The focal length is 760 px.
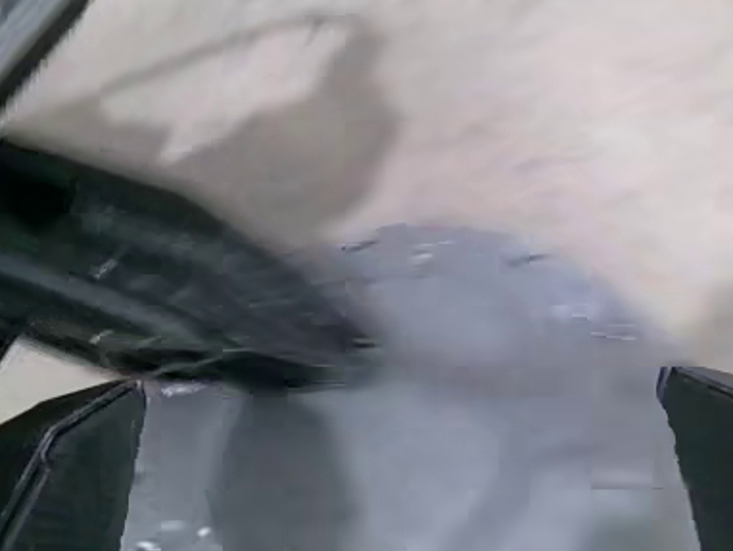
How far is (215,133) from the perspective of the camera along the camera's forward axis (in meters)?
0.25

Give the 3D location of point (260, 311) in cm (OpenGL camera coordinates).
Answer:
(-1.6, -0.6, -11.2)

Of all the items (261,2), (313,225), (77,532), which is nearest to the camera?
(77,532)

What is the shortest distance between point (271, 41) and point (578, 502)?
0.21m

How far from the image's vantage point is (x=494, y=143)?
0.22m

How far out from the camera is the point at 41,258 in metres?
0.11

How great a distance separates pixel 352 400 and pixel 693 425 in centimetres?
5.5

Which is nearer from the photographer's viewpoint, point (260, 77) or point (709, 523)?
point (709, 523)

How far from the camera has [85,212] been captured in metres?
0.12

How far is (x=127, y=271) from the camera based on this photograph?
0.11m

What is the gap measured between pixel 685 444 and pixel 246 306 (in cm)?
6.3

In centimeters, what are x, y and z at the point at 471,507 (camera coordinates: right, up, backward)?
(1.6, -3.6, -11.4)

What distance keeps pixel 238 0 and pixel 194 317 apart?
22.6 cm

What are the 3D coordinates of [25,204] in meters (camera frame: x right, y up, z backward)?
(-0.052, 0.011, -0.115)

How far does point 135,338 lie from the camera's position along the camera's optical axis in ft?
0.37

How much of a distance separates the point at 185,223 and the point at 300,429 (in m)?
0.04

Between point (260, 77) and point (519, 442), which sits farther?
point (260, 77)

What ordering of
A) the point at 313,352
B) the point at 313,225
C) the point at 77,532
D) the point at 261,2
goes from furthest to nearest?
the point at 261,2, the point at 313,225, the point at 313,352, the point at 77,532

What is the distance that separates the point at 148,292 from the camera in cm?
11.1

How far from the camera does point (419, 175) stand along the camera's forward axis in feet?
0.72

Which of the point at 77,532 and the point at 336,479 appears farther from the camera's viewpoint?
the point at 336,479

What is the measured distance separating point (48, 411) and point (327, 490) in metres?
0.05

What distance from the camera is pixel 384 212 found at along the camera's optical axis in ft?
0.70
